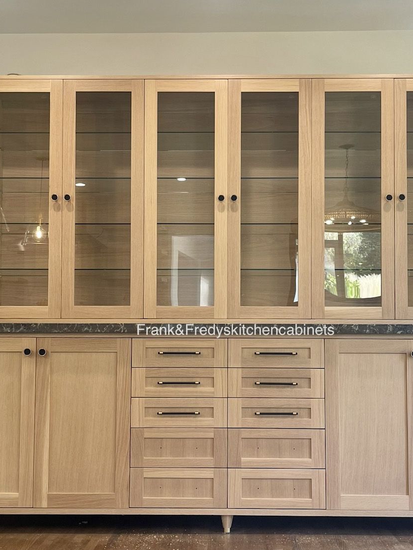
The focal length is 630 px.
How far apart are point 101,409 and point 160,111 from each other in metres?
1.45

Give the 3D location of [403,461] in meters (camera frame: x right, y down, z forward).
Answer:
(0.88, 0.83, 2.76)

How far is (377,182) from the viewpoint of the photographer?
9.94ft

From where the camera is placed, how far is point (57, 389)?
9.32ft

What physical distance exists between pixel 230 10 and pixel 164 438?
85.2 inches

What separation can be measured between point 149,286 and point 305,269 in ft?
2.45

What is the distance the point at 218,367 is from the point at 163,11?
72.8 inches

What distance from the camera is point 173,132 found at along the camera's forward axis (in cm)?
309

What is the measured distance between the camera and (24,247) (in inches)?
121

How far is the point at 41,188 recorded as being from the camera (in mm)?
3098

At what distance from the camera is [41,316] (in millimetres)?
2997

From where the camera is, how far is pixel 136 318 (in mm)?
2981

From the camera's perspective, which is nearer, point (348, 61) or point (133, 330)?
point (133, 330)

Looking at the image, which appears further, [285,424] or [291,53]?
[291,53]

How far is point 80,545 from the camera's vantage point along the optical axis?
2.65m

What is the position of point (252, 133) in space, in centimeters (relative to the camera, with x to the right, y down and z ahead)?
(22, -68, 307)

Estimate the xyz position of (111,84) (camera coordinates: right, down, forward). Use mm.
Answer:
(-459, -920, 3093)

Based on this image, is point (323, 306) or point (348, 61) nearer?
point (323, 306)

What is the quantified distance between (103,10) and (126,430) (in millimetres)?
2113

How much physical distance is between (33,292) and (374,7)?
7.31 ft

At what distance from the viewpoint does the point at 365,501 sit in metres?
2.75
